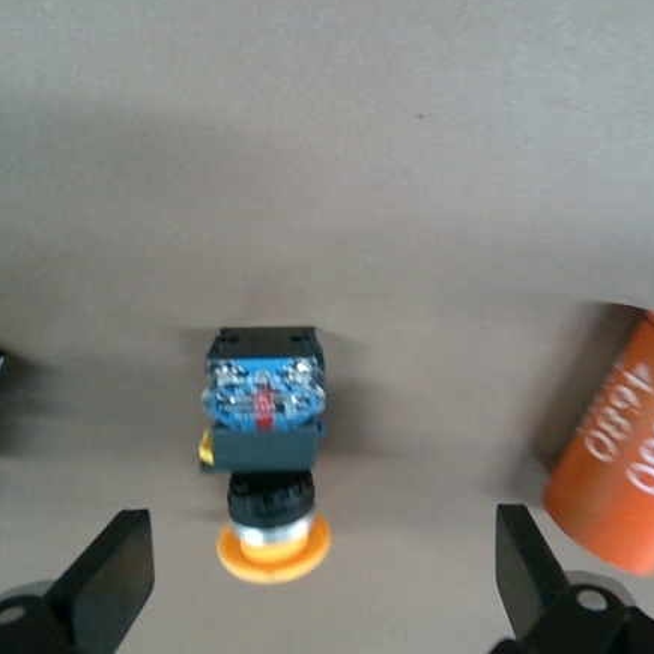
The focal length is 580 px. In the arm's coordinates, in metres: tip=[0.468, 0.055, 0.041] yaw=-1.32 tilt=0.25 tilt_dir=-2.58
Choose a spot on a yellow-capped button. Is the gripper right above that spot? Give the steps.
Yellow-capped button: at (268, 444)
Going straight down, the gripper lands at: (324, 425)
Gap right in the picture: about -0.018 m
Gap up in the picture: about 0.012 m (as if seen from straight overhead; perspective puts the point's pixel below the landing spot)
Picture right, in the arm's axes = (cos(yaw), sin(yaw)) = (cos(-1.32), sin(-1.32)) = (0.248, -0.969)
Picture up, in the arm's axes = (-sin(yaw), cos(yaw)) = (0.969, 0.248)
Move = gap right * picture right + gap up * picture up = -0.018 * (0.248, -0.969) + 0.012 * (0.969, 0.248) = (0.007, 0.020) m
Target = tip + move = (0.468, 0.055) + (0.007, 0.020) = (0.475, 0.075) m
Distance to move = sqrt(0.007^2 + 0.020^2) = 0.021 m
Lined up (within 0.02 m)? 0.021 >= 0.02, so no
